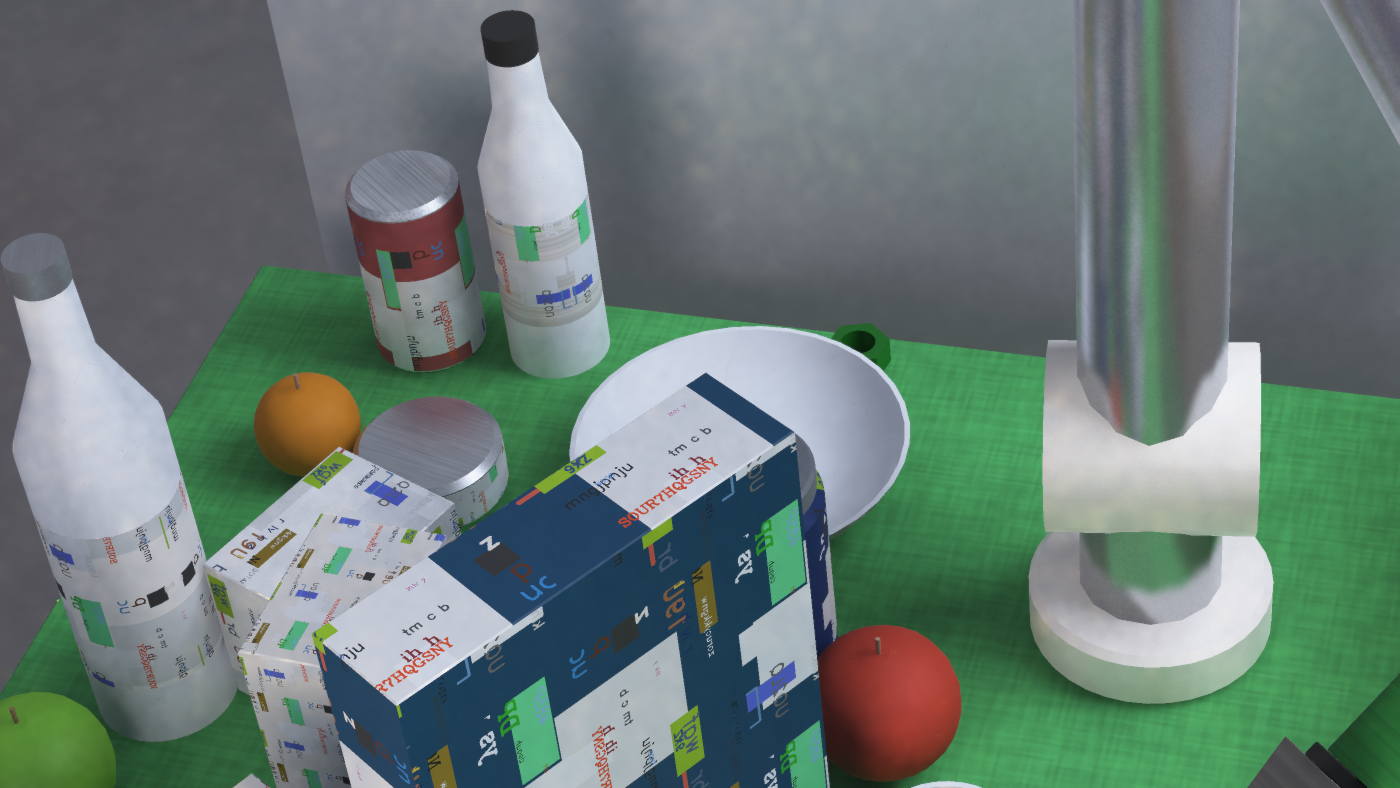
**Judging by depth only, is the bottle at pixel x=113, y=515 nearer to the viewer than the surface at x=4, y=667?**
Yes.

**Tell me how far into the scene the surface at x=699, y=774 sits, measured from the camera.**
1.31 m.

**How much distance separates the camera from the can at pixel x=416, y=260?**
1.70 m.

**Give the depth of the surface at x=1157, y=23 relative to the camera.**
1.26 m.

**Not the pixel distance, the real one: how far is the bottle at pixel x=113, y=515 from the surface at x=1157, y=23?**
0.56 m.

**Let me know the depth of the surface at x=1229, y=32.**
1.28 m.

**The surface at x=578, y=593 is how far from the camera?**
1.19 m.

